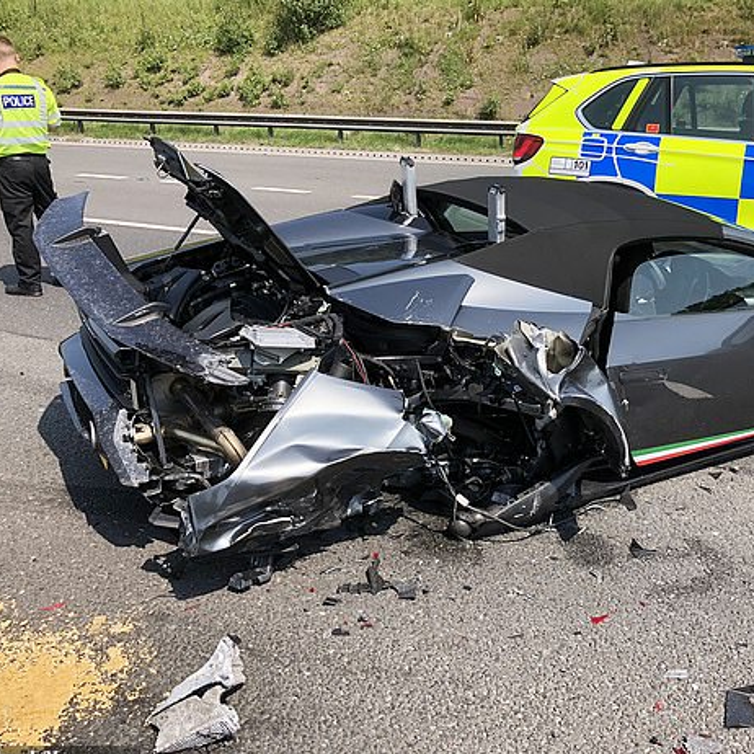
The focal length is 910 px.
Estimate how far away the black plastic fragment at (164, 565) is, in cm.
339.8
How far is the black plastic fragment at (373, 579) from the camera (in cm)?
326.2
